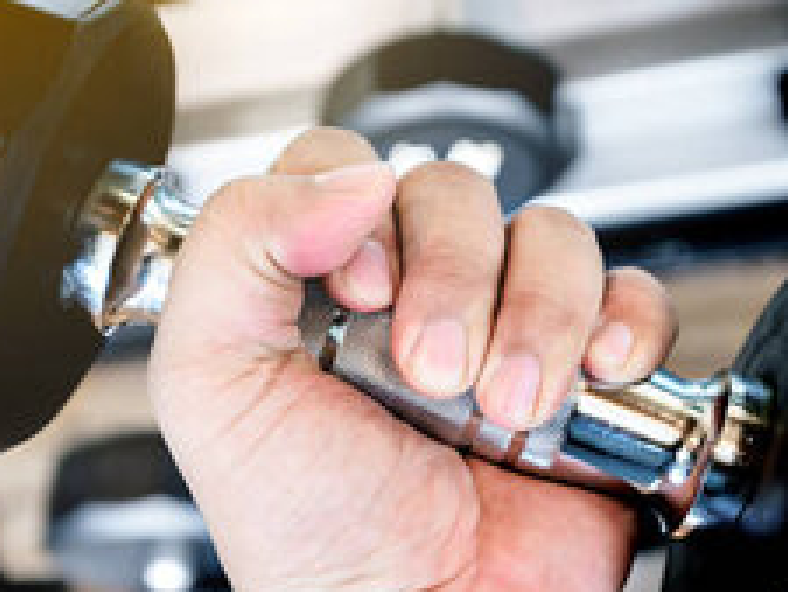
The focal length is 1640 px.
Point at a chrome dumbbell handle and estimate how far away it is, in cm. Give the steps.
Pixel: (351, 348)
Edge pixels: (78, 236), (744, 481)
Span in the image = sqrt((744 - 78)**2 + (481 - 236)**2) = 710 px
Actual span ~ 14.1 cm
Depth = focal length * actual span / span in the image = 1640 * 14.1 / 710 = 32.6 cm
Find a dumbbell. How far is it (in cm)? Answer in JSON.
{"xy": [716, 464], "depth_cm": 32.0}
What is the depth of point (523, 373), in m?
0.304
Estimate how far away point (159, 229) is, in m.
0.332
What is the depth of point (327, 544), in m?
0.359
